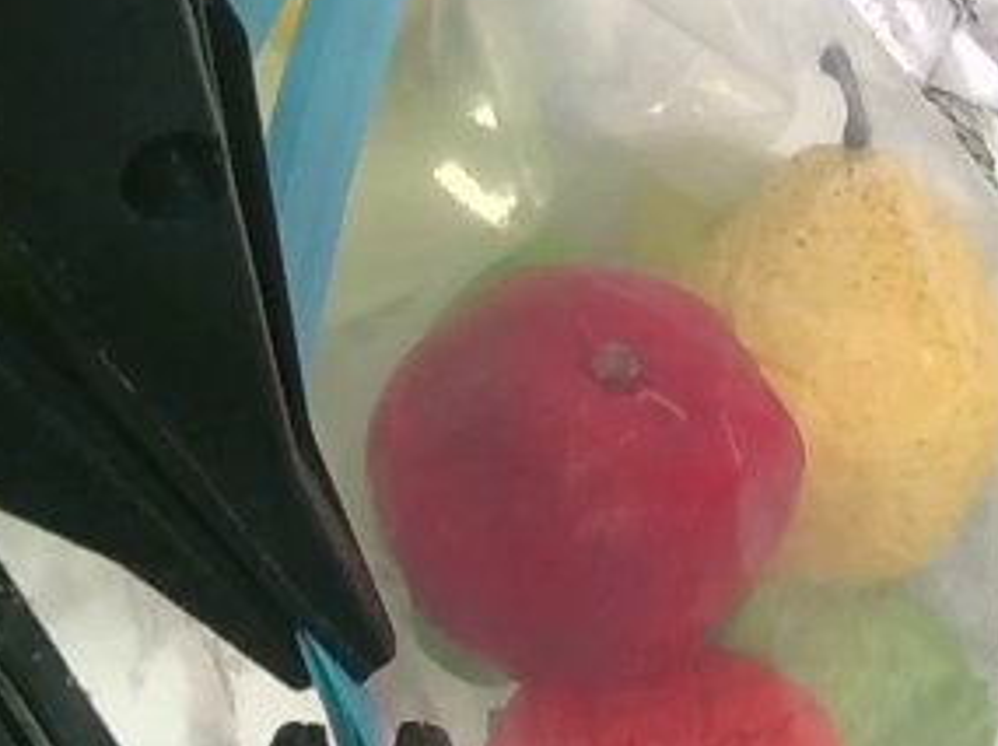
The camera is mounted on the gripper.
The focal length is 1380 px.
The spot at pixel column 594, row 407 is 17.9 cm above the counter.
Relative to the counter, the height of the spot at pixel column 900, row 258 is 12.7 cm.
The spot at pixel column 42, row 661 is 0.0 cm above the counter.
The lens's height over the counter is 38.8 cm.
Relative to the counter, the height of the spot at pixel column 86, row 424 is 28.4 cm.
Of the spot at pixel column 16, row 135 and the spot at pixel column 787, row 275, the spot at pixel column 787, row 275 is lower.
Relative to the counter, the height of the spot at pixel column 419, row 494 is 17.9 cm.
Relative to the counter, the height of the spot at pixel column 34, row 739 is 0.0 cm.
